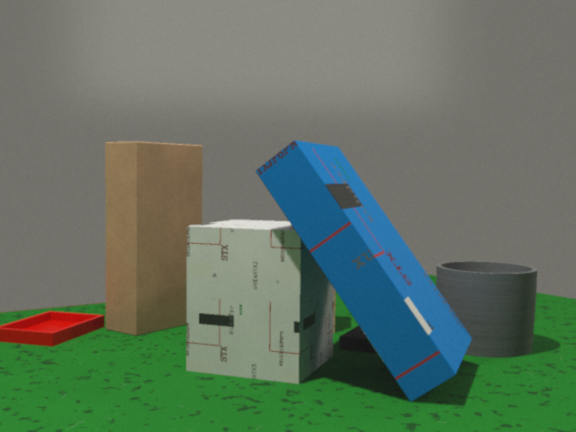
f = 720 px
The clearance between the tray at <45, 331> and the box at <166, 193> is 0.3 in.
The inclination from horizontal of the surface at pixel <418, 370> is 90 deg.
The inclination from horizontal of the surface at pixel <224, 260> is 90 deg.
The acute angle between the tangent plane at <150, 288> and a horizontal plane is 90 deg.
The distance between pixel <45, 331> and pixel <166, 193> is 6.3 in.
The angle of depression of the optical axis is 3 deg.
